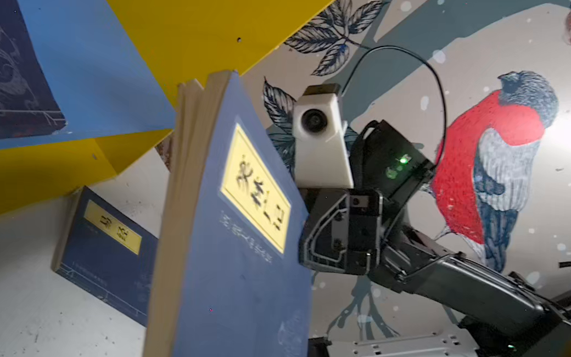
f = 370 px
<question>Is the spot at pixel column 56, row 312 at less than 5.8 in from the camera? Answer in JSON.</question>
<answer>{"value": false}</answer>
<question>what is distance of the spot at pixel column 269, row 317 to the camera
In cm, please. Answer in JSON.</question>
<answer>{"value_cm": 19.7}</answer>
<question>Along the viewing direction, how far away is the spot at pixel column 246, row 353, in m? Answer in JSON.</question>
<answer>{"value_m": 0.166}</answer>
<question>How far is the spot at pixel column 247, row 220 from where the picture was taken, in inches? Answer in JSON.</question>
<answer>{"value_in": 6.8}</answer>
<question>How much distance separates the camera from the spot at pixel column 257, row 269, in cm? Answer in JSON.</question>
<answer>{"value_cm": 18.4}</answer>
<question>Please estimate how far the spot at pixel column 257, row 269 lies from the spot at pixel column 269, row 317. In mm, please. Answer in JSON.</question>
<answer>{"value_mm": 32}</answer>
